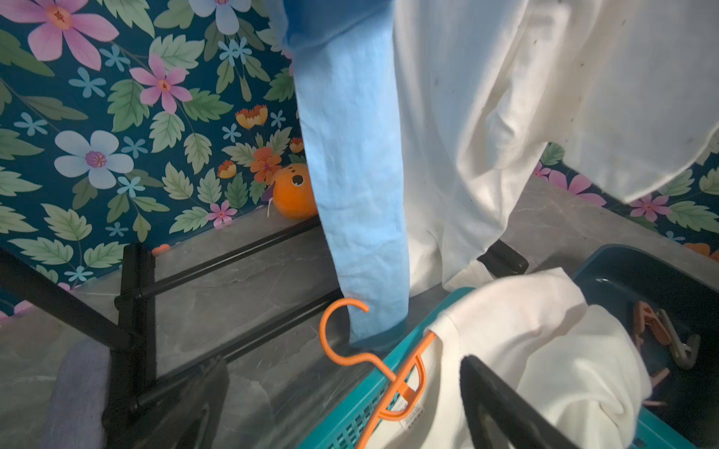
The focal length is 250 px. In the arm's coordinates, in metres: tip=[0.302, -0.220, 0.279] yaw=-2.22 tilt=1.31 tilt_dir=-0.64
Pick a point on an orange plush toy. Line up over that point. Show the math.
Orange plush toy: at (290, 189)
Where the gripper would land: below the image
Offset right in the image ≈ -0.109 m
Offset up in the image ≈ 0.352 m
Image right, in the arm's axes = (cos(yaw), sin(yaw)) = (cos(-2.22), sin(-2.22)) = (-0.605, -0.797)
Image up, in the arm's axes = (-sin(yaw), cos(yaw)) = (0.797, -0.605)
Move = offset right · image right + offset up · image up = -0.109 · (-0.605, -0.797) + 0.352 · (0.797, -0.605) = (0.346, -0.126) m
Goal = tip + move = (0.302, -0.220) + (0.346, -0.126) = (0.648, -0.346) m
Length of the move = √(0.346² + (-0.126)²) = 0.368 m
Lined up already (within 0.02 m)? 0.368 ≥ 0.02, so no
